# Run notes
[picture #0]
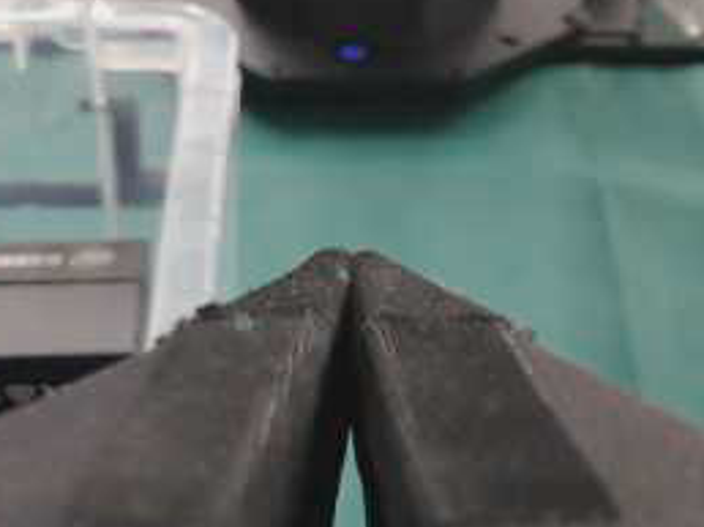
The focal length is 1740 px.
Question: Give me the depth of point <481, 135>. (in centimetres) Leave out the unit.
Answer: 73.6

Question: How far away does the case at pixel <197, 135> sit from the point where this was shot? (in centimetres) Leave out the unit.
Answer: 40.9

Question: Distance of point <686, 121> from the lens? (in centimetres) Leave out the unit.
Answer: 75.1

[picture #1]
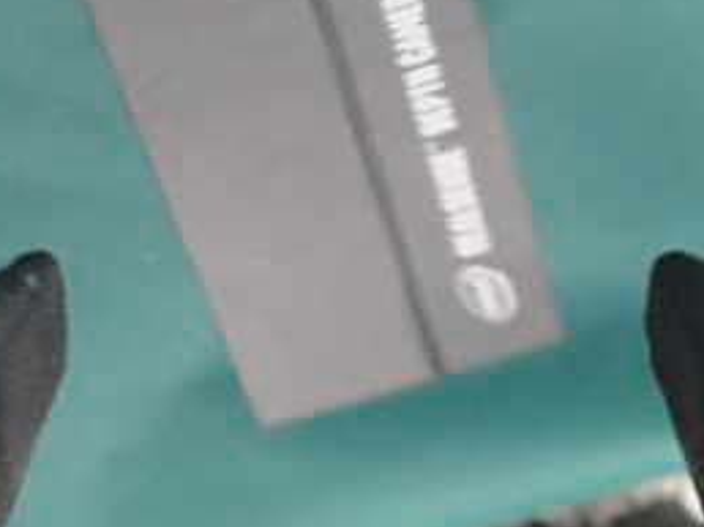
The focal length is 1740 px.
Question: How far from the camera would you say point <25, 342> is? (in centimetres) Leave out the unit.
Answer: 15.4

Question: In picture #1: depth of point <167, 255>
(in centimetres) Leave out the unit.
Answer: 35.6

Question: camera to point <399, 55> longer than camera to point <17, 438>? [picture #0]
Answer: Yes

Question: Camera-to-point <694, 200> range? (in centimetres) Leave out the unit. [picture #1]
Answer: 36.7

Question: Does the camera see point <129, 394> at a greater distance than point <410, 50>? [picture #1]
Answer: Yes

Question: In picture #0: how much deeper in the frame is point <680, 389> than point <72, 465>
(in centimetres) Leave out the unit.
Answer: 48.1

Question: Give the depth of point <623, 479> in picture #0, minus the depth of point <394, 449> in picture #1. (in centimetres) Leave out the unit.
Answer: -27.7

